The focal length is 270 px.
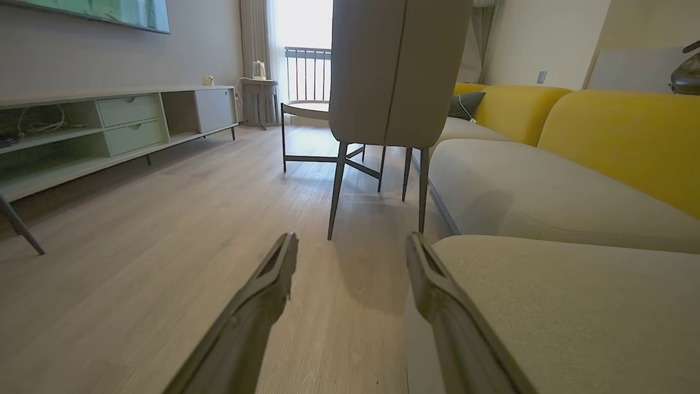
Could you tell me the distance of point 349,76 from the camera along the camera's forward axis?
0.87 m

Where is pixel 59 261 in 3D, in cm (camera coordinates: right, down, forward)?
(-105.0, 23.6, 93.7)

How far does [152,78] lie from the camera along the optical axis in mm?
2193

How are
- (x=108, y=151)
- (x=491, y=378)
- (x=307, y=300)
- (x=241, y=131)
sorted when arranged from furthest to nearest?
1. (x=241, y=131)
2. (x=108, y=151)
3. (x=307, y=300)
4. (x=491, y=378)

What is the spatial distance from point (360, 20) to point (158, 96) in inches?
62.62

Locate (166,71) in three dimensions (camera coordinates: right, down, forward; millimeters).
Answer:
(-1612, -1098, 2342)

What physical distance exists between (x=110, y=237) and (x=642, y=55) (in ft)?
9.27

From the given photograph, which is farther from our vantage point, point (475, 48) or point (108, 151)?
point (475, 48)

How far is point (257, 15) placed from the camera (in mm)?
3438

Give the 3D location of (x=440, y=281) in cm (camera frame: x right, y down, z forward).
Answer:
(2.7, 2.5, 7.9)

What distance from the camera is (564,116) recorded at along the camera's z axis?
1.48 m

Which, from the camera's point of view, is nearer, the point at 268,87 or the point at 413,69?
the point at 413,69

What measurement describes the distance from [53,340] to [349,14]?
46.61 inches

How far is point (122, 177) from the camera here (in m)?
1.73

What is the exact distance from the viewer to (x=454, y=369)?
0.07m

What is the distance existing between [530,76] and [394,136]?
7.558 feet

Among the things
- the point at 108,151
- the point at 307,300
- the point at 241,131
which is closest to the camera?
the point at 307,300

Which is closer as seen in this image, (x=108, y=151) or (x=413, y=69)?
(x=413, y=69)

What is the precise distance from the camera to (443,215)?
1.37 meters

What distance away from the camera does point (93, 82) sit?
171.3 cm

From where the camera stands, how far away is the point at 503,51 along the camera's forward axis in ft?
9.91

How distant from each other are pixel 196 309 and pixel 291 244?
0.85 m

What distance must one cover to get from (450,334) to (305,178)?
72.03 inches
